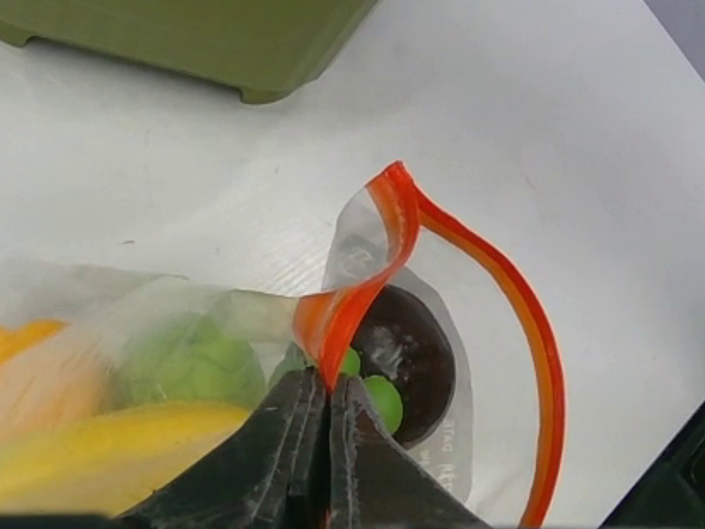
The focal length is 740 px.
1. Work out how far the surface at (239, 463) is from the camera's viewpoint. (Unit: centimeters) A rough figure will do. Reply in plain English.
Its depth is about 9 cm.
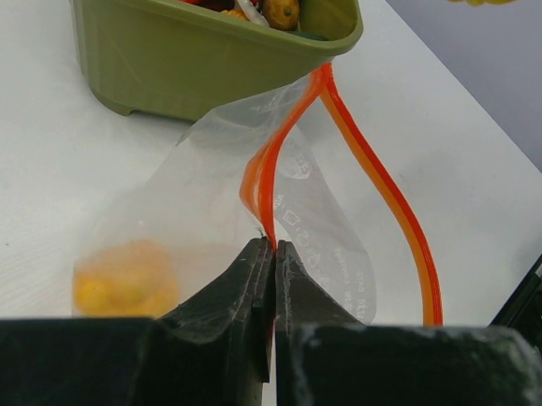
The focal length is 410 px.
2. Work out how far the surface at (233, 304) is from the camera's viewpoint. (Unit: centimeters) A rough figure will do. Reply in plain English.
Its depth is about 9 cm.
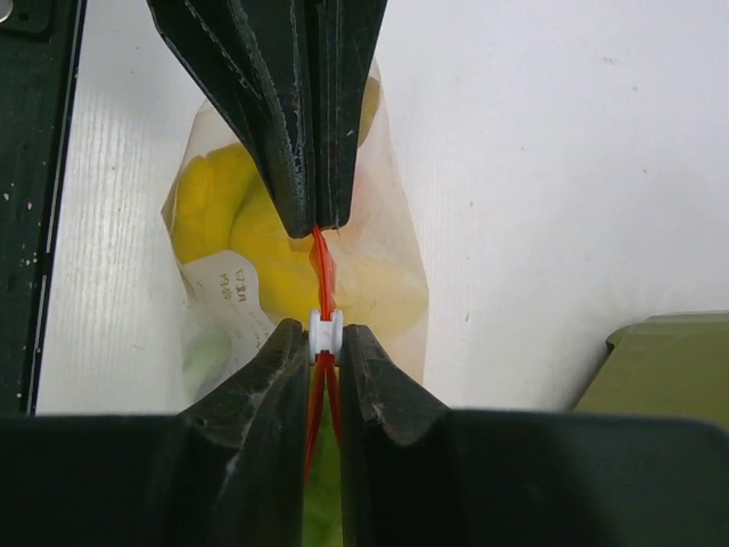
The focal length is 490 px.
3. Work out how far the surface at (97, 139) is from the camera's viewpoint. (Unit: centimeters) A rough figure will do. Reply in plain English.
Its depth is about 32 cm.
